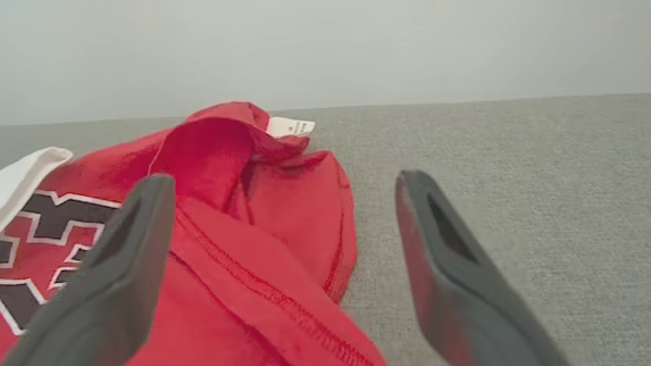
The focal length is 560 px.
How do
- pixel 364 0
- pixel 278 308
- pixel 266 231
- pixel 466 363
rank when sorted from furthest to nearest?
pixel 364 0
pixel 266 231
pixel 278 308
pixel 466 363

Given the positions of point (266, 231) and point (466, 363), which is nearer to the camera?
point (466, 363)

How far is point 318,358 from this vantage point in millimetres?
182

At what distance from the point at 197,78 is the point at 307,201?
383mm

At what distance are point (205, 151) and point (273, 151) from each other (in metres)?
0.043

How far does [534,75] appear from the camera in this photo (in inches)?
24.64

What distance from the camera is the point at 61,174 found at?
289mm

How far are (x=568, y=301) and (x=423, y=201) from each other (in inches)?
7.22

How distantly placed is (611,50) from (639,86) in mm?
55

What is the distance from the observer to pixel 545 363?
0.231ft

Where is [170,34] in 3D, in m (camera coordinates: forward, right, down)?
(0.622, -0.174, -0.167)

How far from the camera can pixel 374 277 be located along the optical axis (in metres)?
0.271

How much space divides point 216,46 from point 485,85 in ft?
1.003

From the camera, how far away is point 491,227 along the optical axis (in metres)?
0.301

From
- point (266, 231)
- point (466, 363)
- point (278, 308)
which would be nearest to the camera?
point (466, 363)

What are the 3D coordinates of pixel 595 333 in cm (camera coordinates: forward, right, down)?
(23.9, 11.4, 6.3)

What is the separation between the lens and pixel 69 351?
2.77 inches

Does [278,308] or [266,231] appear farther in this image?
[266,231]

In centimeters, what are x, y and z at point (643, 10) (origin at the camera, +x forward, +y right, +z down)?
(58.9, 33.2, -18.0)

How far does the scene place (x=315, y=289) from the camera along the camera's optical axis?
21.2cm

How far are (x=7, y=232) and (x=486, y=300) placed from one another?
0.267 metres

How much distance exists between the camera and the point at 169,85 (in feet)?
2.130
